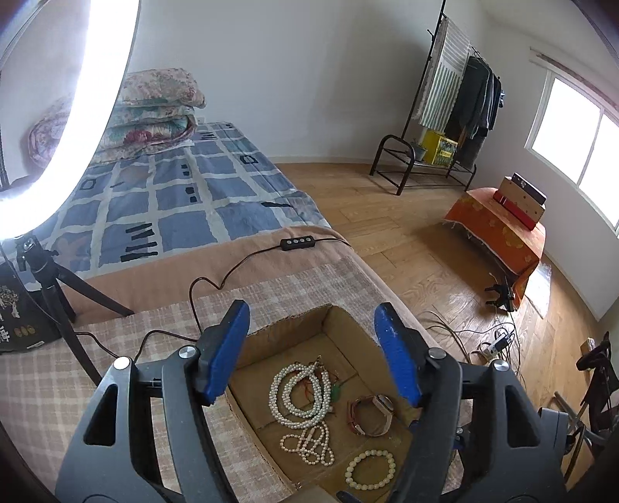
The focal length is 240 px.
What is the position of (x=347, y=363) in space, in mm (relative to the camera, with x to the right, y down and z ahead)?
(50, 160, 288)

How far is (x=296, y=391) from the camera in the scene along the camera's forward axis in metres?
0.245

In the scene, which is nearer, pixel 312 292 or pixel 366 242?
pixel 312 292

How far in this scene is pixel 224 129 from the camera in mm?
1050

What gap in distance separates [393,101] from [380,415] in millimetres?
2125

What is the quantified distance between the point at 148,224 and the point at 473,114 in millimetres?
2223

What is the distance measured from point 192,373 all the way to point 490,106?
2353 mm

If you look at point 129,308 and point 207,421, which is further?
point 129,308

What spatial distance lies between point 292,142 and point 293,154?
0.292ft

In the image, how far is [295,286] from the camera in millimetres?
379

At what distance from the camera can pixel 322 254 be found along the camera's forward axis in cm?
45.6

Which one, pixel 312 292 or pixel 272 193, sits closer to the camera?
pixel 312 292

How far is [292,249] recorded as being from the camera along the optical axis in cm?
44.8

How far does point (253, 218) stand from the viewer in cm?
52.3

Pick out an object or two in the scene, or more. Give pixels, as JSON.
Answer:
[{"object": "ring light", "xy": [77, 116]}]

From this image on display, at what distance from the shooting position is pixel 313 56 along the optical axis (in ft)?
3.808

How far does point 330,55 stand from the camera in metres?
1.196

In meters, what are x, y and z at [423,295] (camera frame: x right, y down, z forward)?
(0.472, 0.217, 0.901)
